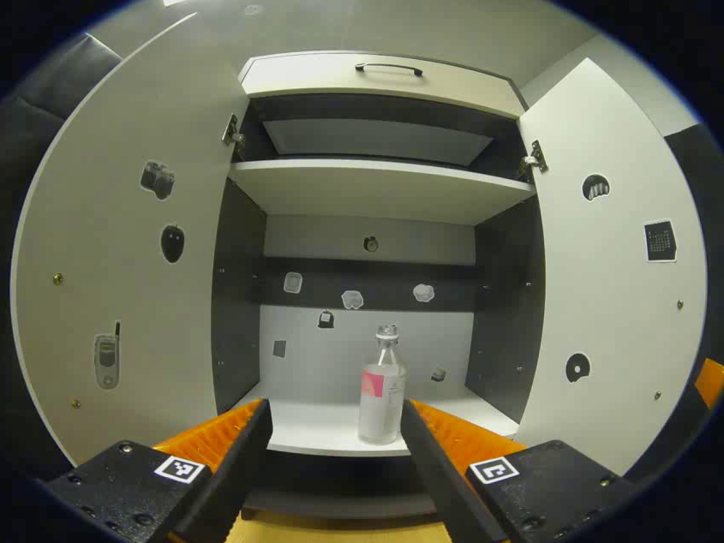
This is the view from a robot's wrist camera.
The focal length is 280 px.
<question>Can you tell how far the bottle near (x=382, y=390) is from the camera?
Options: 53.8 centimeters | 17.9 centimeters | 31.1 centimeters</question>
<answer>31.1 centimeters</answer>
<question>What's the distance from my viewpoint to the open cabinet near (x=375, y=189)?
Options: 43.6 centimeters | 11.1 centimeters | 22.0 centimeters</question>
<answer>43.6 centimeters</answer>
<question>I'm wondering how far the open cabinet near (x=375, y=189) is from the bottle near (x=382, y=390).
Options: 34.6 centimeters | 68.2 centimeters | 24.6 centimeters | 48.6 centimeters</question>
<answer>34.6 centimeters</answer>
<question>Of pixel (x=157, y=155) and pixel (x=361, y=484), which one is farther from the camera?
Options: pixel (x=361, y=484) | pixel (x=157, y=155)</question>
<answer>pixel (x=361, y=484)</answer>
